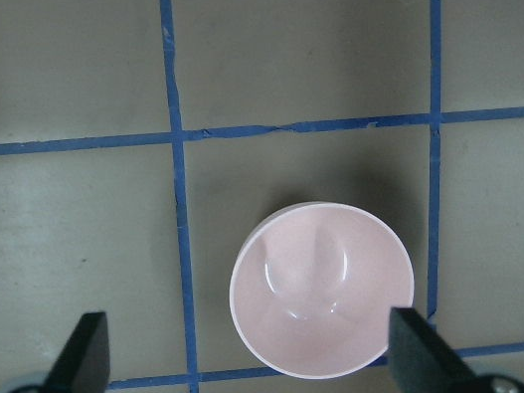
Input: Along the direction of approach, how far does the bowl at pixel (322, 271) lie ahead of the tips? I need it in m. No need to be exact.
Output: 0.27
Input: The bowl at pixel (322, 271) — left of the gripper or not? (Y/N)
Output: N
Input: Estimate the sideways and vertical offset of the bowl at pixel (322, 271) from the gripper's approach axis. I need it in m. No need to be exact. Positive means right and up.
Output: 0.09, -0.08
